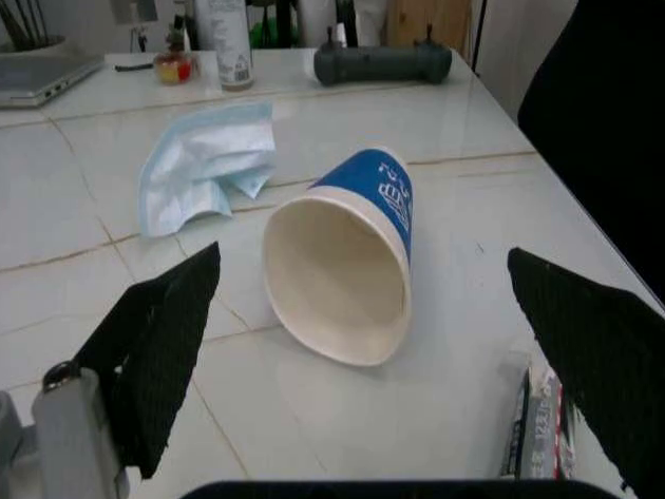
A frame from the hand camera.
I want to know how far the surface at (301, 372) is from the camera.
I'd estimate 215 millimeters.
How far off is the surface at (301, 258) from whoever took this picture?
It's roughly 225 millimeters from the lens.
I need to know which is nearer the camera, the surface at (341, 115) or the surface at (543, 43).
Should be the surface at (341, 115).
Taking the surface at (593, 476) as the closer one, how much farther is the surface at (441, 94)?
Roughly 355 millimeters.
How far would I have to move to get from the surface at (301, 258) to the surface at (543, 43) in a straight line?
approx 1444 millimeters
